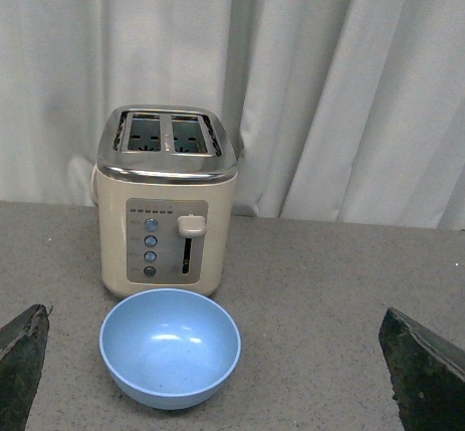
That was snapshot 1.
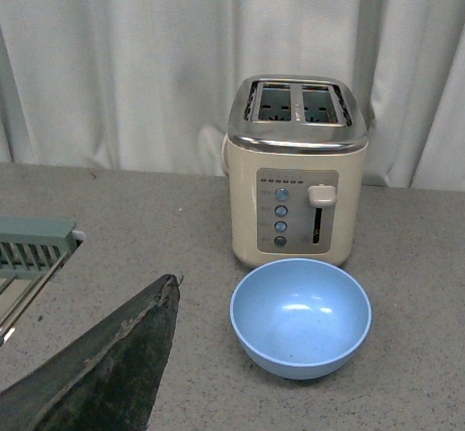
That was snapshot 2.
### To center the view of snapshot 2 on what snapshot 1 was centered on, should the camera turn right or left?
right

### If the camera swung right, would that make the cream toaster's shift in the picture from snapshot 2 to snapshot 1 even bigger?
yes

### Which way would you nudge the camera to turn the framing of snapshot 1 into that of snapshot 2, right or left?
left

